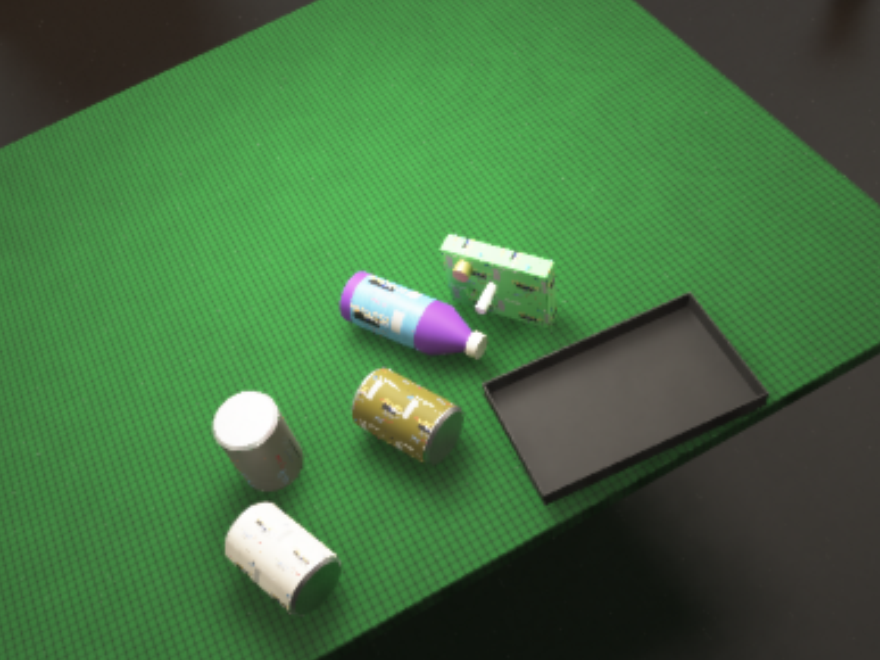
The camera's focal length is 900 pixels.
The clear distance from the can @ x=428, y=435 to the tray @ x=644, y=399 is 3.7 centimeters.
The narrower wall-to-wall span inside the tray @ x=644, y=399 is 15.4 centimeters.
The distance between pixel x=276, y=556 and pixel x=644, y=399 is 44.5 centimeters.
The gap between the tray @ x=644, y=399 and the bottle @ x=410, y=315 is 3.4 centimeters.
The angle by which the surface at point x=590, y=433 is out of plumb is 90°.
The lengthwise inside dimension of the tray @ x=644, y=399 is 26.6 centimeters.
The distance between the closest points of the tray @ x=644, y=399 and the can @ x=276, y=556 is 22.3 centimeters.
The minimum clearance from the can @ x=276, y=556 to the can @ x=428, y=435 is 13.1 centimeters.
